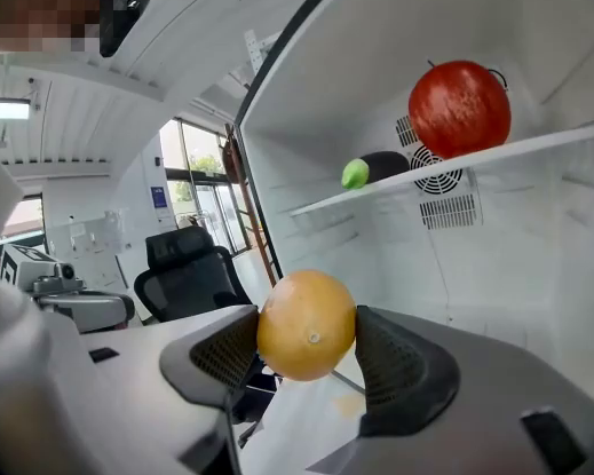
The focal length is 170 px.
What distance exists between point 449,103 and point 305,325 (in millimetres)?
151

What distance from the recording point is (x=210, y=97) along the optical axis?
11.280 ft

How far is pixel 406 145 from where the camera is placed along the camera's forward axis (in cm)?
22.7

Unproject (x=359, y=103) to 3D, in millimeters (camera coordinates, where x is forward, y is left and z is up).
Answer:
(219, -100, 214)

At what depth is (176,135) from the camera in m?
3.48

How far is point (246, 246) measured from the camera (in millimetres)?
5530

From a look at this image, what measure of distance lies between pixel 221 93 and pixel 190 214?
3229 mm

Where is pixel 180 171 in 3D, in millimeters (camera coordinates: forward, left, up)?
(3525, 2812, 1526)

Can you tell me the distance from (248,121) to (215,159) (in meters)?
5.63

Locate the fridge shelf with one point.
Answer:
(546, 143)

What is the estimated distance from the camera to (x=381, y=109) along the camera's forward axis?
0.23 m

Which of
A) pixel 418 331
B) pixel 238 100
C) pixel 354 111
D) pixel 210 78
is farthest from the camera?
pixel 238 100

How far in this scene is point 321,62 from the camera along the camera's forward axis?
0.13 m

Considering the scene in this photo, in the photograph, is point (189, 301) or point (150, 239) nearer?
point (150, 239)

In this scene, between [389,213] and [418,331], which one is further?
[389,213]

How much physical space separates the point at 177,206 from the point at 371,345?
4.37m

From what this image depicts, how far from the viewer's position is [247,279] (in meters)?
4.38

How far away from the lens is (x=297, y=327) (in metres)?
0.08

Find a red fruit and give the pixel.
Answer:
[459,108]

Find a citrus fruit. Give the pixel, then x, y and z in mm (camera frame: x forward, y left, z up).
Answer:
(306, 325), at (79, -4, -42)

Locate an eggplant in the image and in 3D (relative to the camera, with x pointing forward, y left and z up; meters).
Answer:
(380,168), at (0.172, -0.094, 0.076)
